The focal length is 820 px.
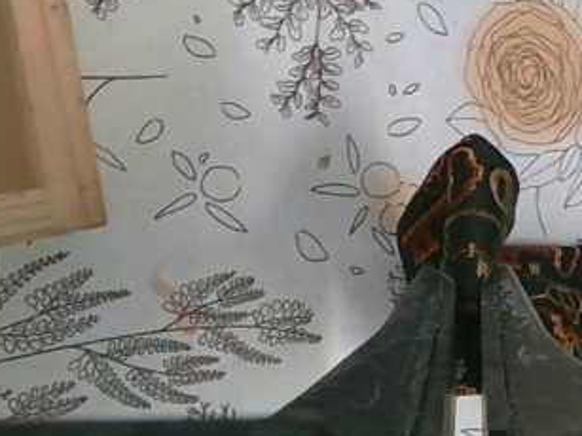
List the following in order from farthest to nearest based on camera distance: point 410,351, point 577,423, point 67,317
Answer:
point 67,317 > point 410,351 > point 577,423

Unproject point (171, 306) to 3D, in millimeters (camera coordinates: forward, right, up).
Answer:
(179, -23, -18)

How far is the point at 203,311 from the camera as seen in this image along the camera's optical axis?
181 millimetres

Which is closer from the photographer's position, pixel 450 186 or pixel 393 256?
pixel 450 186

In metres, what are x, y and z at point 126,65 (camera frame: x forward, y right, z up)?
(0.176, -0.032, 0.031)

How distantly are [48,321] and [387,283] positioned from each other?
0.071 metres

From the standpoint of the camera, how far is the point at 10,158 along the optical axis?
16.7 cm

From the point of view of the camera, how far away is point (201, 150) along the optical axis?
180mm

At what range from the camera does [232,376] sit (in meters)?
0.182

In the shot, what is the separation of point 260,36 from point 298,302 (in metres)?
0.059

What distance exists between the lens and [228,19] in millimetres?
182

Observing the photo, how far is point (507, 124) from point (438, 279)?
0.084 meters

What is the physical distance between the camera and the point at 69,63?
0.121 meters

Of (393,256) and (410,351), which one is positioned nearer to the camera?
(410,351)

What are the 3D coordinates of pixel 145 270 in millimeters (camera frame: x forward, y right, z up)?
(177, -28, -10)

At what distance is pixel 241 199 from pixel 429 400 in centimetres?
10.4

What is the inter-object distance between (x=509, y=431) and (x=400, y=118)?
128 mm

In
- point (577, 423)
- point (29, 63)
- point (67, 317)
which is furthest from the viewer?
point (67, 317)

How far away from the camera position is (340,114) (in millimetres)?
189

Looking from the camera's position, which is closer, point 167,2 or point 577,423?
point 577,423

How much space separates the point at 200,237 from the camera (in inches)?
7.09

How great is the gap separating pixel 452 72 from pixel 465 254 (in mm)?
79

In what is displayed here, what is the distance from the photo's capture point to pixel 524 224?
0.203 metres
